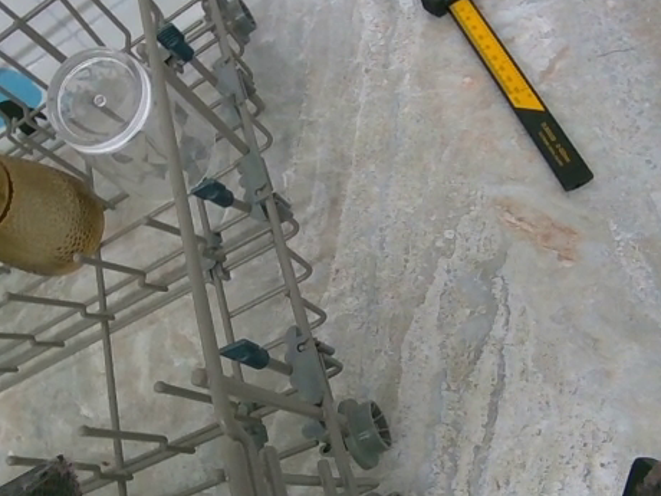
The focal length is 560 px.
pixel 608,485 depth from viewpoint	24 cm
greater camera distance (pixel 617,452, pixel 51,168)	pixel 51,168
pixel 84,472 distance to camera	37 cm
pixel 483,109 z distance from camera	35 cm
